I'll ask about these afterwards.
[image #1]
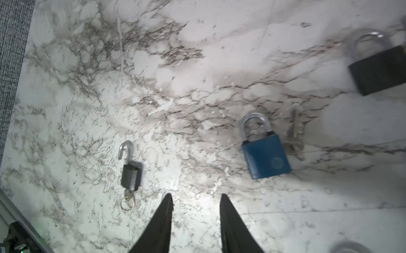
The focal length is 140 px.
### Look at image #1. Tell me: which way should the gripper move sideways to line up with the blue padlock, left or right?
right

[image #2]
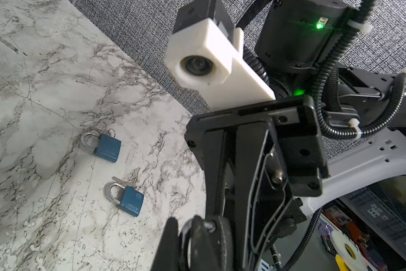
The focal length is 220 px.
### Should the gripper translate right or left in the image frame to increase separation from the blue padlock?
right

